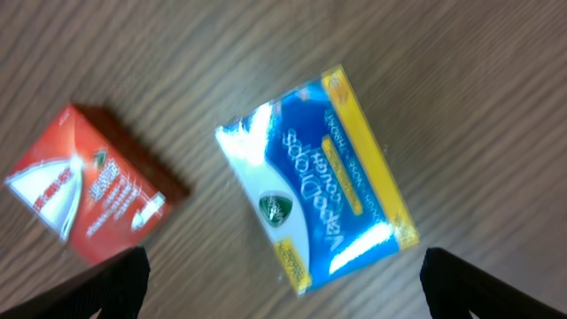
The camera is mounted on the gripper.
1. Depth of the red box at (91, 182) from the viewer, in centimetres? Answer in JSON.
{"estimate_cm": 17.3}
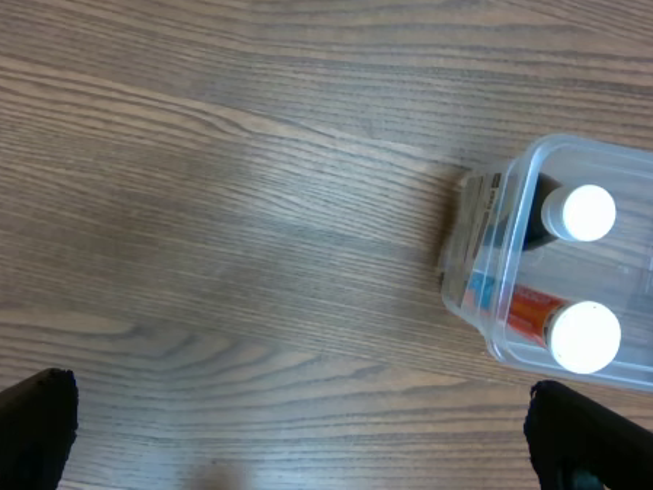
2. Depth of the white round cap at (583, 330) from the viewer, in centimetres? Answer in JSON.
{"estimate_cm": 21.8}
